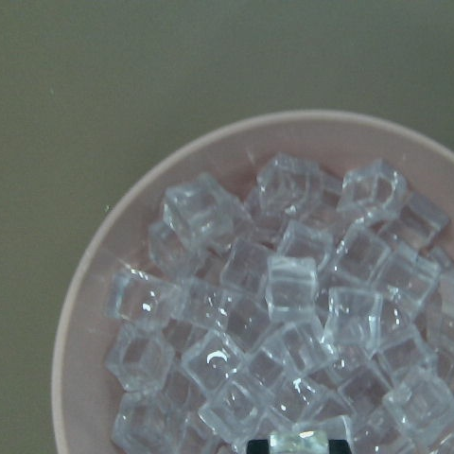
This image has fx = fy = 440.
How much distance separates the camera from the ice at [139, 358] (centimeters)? 19.5 centimeters.
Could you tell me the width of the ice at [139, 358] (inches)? 1.1 inches.
